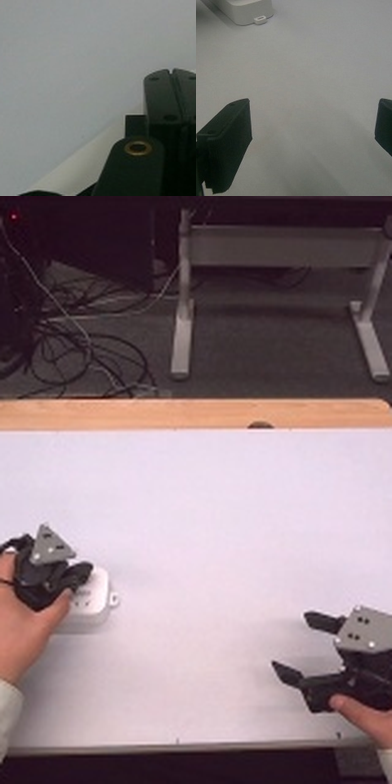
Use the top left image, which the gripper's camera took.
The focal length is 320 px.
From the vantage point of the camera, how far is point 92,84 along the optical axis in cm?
16.1

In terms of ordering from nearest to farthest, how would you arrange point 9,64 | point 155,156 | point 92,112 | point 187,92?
point 155,156 → point 187,92 → point 92,112 → point 9,64

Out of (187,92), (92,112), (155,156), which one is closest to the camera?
(155,156)

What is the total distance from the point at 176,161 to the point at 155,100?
0.065 ft

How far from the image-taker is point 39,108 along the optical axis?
159 mm

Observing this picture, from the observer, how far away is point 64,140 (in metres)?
0.149

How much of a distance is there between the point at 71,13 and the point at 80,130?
7.1 cm

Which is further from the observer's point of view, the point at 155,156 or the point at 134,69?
the point at 134,69

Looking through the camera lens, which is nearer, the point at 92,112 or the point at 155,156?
the point at 155,156

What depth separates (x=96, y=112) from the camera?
153 mm

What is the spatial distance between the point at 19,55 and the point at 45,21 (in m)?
0.025

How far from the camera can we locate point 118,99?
0.505ft

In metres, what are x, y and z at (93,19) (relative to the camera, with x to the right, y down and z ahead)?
(-0.001, -0.043, 0.180)

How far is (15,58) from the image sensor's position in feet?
0.580

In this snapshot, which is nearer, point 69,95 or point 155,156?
point 155,156

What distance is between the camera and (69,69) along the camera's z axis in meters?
0.167

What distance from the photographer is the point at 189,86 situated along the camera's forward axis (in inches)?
3.98

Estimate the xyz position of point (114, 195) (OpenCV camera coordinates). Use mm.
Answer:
(3, 19, 62)

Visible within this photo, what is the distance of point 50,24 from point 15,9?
2.5 cm

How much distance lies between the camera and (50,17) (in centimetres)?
18.6

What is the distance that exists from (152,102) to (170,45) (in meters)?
0.077

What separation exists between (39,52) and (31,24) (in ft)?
0.067

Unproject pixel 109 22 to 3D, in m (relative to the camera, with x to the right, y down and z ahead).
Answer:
(0.007, -0.041, 0.177)
